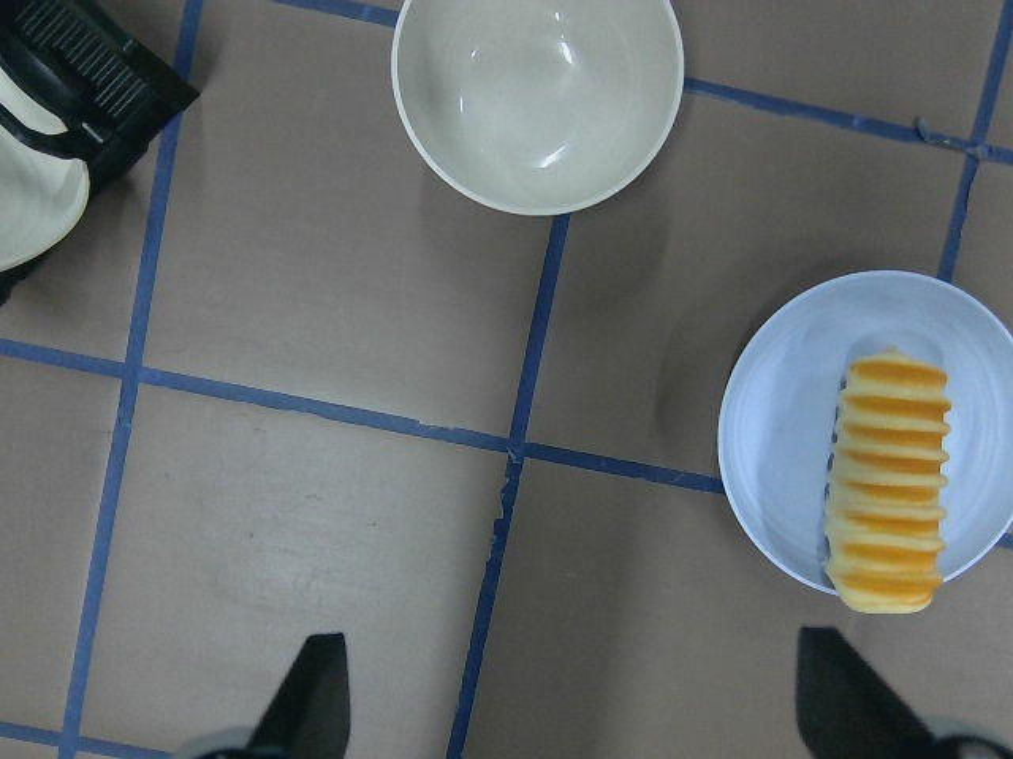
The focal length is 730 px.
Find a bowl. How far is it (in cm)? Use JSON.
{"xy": [535, 103], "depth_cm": 43.5}
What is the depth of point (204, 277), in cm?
44.4
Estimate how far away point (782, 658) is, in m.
0.48
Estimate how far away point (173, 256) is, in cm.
44.3
